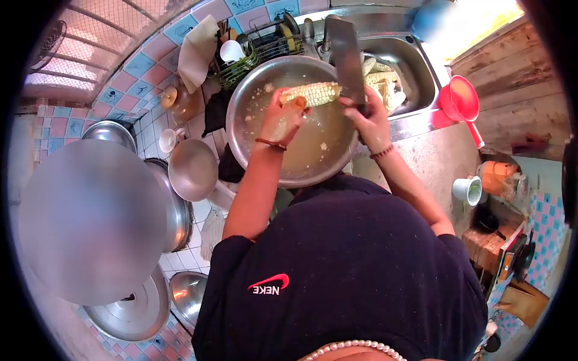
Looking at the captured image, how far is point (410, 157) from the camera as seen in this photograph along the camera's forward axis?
127.3cm

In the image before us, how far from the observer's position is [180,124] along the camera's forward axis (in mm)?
559

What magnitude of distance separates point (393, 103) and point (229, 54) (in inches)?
22.63

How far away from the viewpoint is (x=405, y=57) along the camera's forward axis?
0.64 meters

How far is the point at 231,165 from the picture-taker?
664 millimetres

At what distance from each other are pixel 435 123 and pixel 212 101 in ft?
2.81

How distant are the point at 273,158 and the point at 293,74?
31.9 cm

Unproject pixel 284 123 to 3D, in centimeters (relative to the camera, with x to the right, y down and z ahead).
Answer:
(-1.7, -10.9, 33.9)

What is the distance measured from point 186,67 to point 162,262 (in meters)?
0.88

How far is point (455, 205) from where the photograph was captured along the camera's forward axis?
49.37 inches

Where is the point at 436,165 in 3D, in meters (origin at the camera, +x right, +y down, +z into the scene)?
(1.230, -0.144, 1.245)

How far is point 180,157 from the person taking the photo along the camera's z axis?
1.889 feet

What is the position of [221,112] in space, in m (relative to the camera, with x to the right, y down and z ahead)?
(-0.264, -0.252, 0.608)

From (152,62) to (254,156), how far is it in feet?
1.73

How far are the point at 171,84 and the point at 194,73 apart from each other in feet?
0.81

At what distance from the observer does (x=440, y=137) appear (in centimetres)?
121.9

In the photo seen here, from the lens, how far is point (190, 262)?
2.273 feet

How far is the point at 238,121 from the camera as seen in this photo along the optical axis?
52.3 centimetres
